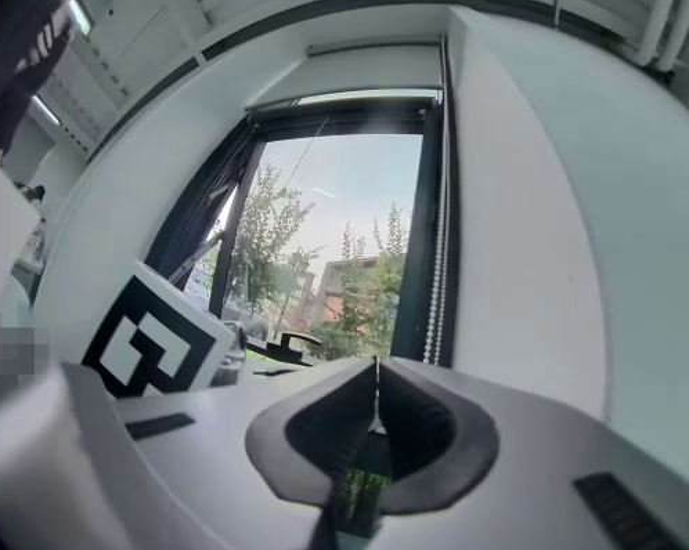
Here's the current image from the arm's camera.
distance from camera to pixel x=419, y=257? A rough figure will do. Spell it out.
thirty-two centimetres
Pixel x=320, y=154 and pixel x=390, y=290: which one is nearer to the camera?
pixel x=390, y=290
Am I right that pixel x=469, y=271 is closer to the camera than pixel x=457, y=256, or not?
yes
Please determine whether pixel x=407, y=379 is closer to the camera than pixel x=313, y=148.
yes
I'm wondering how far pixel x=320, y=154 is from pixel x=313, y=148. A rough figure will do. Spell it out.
four centimetres
